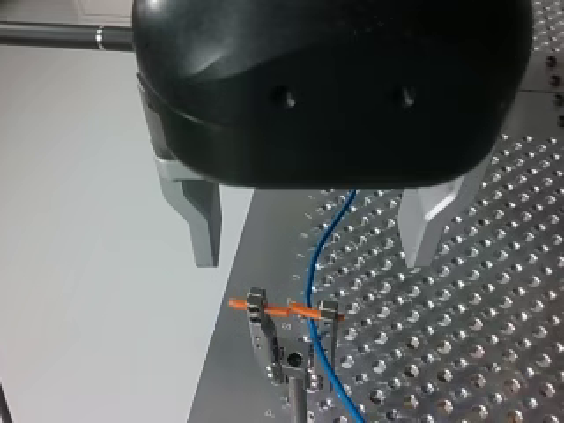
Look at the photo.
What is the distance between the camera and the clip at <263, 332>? Its depth is about 0.197m.
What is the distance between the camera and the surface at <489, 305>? Its depth is about 0.364m.
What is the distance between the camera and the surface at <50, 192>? Its depth is about 1.443m.
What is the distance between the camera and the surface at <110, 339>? Its depth is about 1.131m.
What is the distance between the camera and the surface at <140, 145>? Its depth is about 1.552m.
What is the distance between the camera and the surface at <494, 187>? Its depth is about 0.434m.
